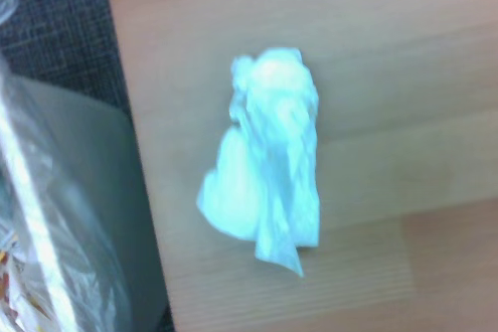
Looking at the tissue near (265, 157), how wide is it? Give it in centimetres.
Approximately 5.1cm.
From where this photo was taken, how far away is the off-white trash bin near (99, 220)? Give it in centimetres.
That's 46.8cm.
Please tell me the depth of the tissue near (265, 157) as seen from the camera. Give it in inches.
11.5in.
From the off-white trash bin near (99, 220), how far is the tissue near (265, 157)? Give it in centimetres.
Roughly 23.1cm.
